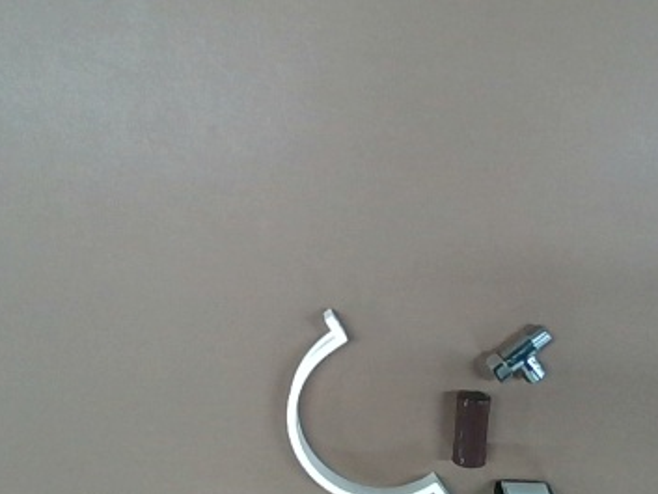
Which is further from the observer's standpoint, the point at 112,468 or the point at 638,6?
the point at 112,468

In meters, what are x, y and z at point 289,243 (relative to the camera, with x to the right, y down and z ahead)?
(-0.032, -0.003, 0.614)

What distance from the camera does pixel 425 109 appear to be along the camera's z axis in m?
0.599

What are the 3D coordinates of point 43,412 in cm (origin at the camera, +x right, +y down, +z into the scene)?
(-24.5, 14.4, 63.4)

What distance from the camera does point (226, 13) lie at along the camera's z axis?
1.951 ft

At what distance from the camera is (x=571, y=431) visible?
62.6 centimetres

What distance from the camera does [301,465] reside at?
63.4 cm

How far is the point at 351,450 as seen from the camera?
2.072 feet

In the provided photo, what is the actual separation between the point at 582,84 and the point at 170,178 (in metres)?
0.351

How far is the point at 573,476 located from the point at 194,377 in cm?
34.9

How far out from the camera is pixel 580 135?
598mm

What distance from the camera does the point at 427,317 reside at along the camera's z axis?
61.8cm

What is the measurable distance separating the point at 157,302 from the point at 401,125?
9.98 inches

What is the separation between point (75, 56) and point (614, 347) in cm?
51.5

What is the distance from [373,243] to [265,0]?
21.5 centimetres

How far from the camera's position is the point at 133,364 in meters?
0.628

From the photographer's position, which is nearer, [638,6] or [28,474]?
[638,6]

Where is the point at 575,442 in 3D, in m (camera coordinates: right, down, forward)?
(0.221, 0.176, 0.627)

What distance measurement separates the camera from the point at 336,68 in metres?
0.597

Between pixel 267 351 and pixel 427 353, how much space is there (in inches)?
5.44
